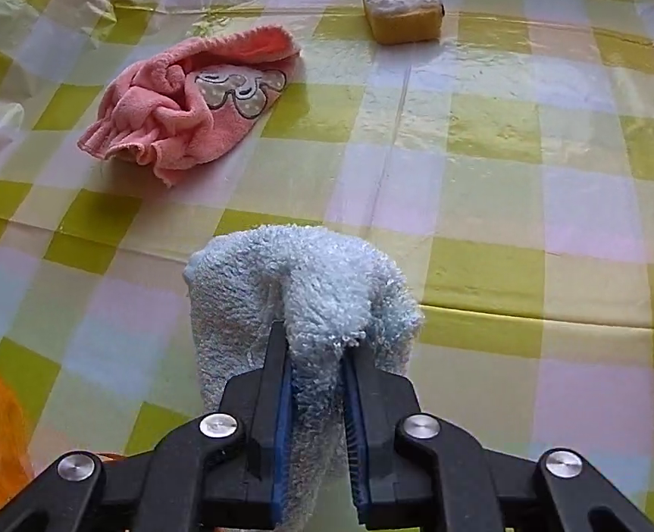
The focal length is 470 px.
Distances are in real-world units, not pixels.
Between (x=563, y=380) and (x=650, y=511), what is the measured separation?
73 mm

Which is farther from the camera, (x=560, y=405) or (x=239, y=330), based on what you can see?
(x=560, y=405)

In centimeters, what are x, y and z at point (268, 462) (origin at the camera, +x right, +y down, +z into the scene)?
(-0.9, 3.3, 7.3)

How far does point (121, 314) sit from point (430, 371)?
0.153m

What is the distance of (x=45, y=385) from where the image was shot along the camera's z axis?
0.681 feet

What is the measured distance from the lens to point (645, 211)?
0.207 meters

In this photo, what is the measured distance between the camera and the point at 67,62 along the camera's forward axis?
1.154ft

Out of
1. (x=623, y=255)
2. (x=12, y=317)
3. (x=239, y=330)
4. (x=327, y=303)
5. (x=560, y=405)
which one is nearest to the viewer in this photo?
(x=327, y=303)

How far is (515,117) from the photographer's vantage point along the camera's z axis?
0.254 m

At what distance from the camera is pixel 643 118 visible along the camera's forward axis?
0.787ft

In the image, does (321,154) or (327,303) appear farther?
(321,154)

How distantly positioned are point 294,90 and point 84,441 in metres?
0.245

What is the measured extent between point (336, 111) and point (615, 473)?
24.8cm

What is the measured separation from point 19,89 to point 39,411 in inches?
11.58

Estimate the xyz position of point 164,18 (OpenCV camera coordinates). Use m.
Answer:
(-0.151, -0.227, 0.371)

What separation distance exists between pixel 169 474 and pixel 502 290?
171mm

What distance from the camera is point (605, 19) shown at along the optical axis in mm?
299

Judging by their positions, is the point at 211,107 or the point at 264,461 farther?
the point at 211,107

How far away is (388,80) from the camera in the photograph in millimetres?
286

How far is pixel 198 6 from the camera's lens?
14.64 inches

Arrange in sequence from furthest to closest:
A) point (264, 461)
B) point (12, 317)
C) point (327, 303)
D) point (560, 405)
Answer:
1. point (12, 317)
2. point (560, 405)
3. point (327, 303)
4. point (264, 461)

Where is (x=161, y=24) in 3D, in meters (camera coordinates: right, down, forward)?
(-0.153, -0.219, 0.369)

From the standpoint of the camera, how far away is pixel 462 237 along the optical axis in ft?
0.715
